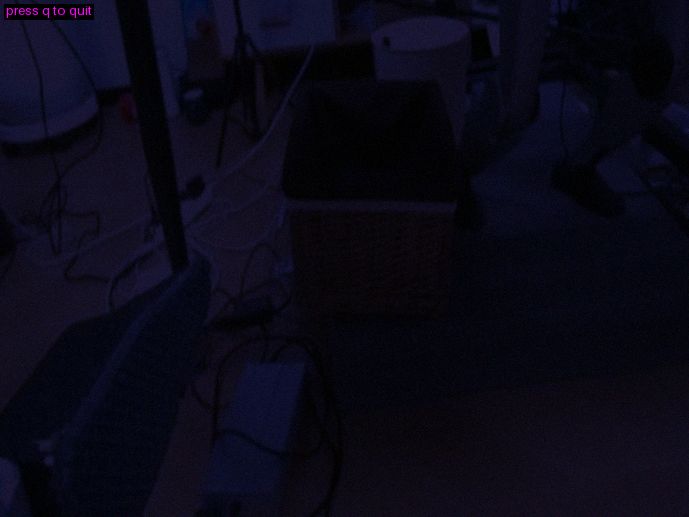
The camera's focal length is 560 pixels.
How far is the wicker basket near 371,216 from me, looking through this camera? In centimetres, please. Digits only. 98.5
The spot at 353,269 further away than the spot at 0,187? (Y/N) N
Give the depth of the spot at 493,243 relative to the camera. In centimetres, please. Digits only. 121.4
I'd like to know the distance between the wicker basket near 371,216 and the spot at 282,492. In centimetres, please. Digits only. 39.2
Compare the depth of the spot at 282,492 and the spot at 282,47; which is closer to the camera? spot at 282,492
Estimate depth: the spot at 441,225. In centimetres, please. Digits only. 99.4
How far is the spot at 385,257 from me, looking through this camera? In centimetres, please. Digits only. 102.4
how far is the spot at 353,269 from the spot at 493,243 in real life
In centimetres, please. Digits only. 36.6
